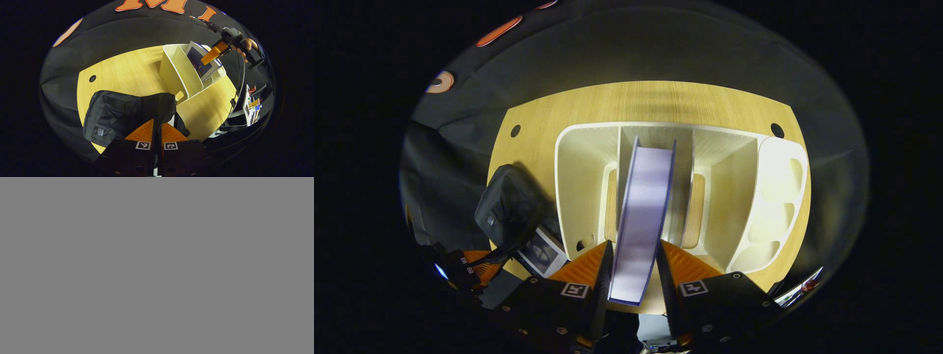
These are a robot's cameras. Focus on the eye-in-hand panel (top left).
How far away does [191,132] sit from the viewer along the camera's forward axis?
0.327 meters

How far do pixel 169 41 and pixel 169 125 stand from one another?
662mm

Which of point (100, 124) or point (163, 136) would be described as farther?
point (100, 124)

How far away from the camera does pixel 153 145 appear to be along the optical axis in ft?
0.215

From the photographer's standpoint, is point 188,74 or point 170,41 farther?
point 170,41

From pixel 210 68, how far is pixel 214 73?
175 mm

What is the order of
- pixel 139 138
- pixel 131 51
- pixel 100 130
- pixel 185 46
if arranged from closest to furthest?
pixel 139 138, pixel 100 130, pixel 185 46, pixel 131 51

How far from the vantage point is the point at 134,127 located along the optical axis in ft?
0.933

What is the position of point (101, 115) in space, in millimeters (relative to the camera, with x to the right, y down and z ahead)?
(-254, 134, 277)

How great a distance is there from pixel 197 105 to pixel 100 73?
642 mm

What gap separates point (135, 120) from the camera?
0.976 feet

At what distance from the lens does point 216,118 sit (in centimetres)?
36.5

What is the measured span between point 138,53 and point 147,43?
0.377ft

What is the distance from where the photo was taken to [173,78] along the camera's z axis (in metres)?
0.310

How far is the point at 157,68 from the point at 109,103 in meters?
0.356

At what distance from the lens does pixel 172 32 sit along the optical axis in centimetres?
41.3

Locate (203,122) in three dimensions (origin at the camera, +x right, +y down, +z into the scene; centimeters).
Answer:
(26.2, 20.8, 35.3)

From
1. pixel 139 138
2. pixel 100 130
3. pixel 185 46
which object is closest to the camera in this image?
pixel 139 138

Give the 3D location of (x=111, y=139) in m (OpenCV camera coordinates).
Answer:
(-0.194, 0.241, 0.231)

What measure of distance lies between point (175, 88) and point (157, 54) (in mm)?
349

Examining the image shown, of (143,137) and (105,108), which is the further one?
(105,108)

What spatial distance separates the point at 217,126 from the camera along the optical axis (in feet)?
1.128

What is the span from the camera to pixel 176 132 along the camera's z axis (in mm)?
95
